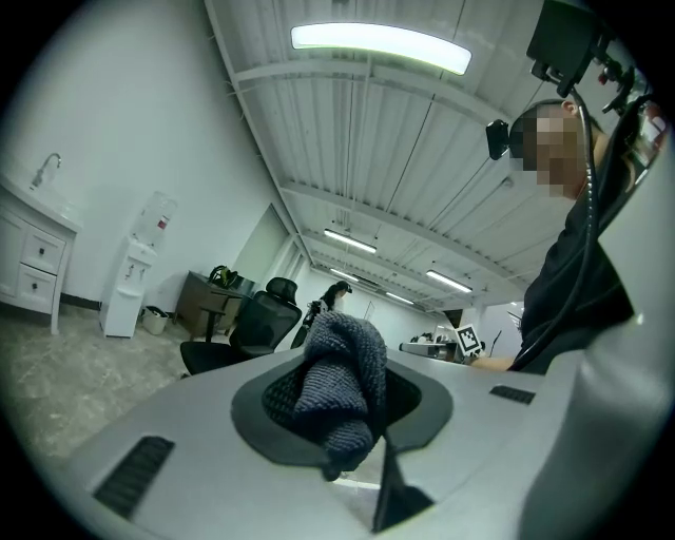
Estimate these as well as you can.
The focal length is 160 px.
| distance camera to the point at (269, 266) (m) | 4.16 |
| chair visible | yes |
